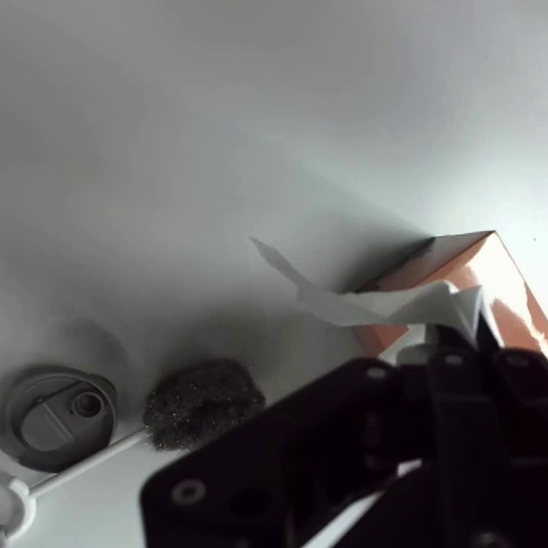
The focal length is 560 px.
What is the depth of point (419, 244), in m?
0.53
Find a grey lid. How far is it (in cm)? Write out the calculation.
Position in the image: (58, 412)
Opposite edges: (43, 471), (71, 369)
Span in the image = √((71 − 43)² + (471 − 369)²) = 106 px
Physical span ≈ 8.6 cm
Distance = focal length × physical span / span in the image = 560 × 8.6 / 106 = 45.4 cm
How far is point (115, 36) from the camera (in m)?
0.46
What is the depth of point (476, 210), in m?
0.54
